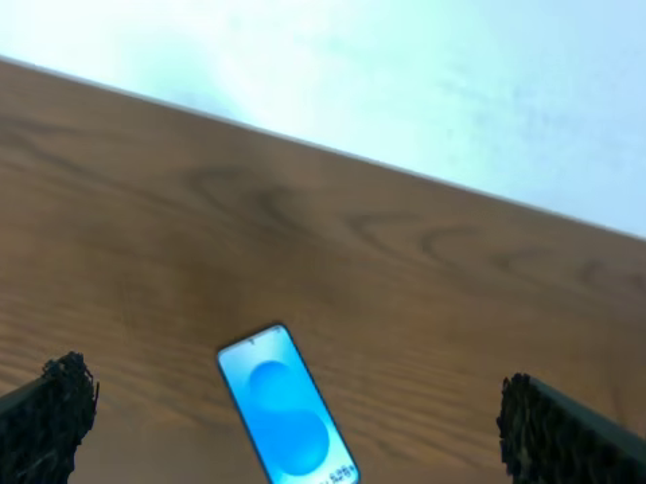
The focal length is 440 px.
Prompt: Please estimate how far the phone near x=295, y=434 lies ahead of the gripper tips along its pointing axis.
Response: 20.2 cm.

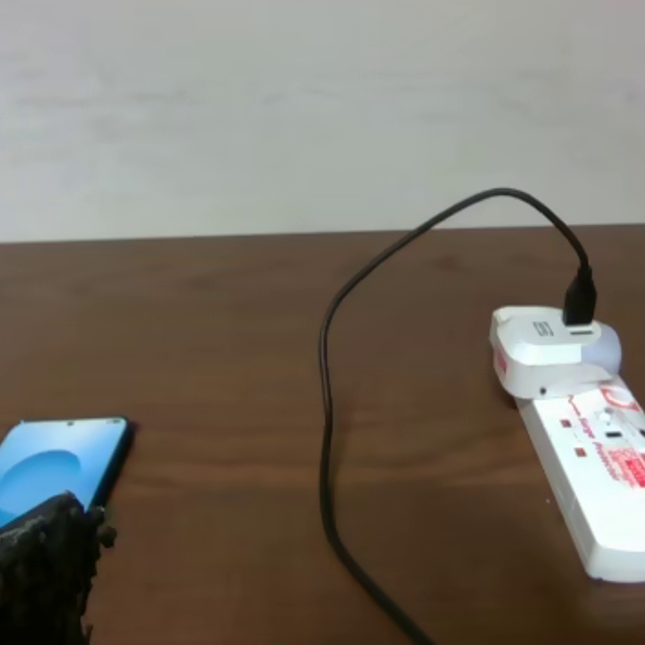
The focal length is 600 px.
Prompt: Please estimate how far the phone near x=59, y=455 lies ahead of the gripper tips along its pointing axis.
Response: 19.0 cm.

